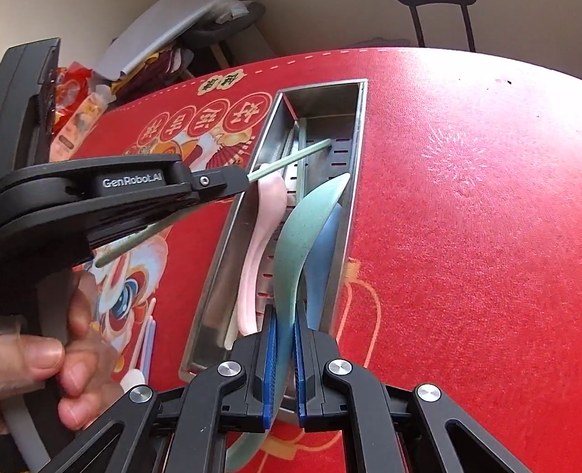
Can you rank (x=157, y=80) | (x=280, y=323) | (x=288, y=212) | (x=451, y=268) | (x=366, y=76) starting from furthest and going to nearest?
(x=157, y=80), (x=366, y=76), (x=288, y=212), (x=451, y=268), (x=280, y=323)

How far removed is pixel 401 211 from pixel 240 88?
318 mm

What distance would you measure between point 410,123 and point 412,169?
58 mm

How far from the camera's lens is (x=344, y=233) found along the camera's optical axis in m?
0.173

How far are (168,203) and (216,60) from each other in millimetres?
1062

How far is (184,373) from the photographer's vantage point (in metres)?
0.167

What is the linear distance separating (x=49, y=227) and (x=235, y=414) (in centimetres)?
8.1

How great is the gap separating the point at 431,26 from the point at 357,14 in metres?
0.282

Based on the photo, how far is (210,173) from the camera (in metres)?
0.149

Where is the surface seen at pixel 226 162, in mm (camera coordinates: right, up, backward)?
(-73, 85, -312)

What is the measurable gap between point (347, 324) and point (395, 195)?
109 mm

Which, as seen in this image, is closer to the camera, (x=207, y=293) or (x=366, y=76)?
(x=207, y=293)

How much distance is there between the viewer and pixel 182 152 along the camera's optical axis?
0.362 m

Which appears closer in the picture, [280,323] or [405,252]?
[280,323]

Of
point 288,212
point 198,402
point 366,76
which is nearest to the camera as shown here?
point 198,402

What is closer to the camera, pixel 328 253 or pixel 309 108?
pixel 328 253

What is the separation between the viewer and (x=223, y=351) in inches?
7.88

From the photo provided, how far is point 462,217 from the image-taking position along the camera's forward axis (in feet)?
0.616

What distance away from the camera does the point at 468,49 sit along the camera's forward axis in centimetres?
73.3

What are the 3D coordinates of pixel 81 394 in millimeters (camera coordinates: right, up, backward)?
(-95, -71, -87)

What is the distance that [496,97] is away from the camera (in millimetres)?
221

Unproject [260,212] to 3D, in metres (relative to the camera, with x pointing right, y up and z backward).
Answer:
(-0.024, 0.019, -0.225)

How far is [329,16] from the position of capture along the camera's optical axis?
842mm
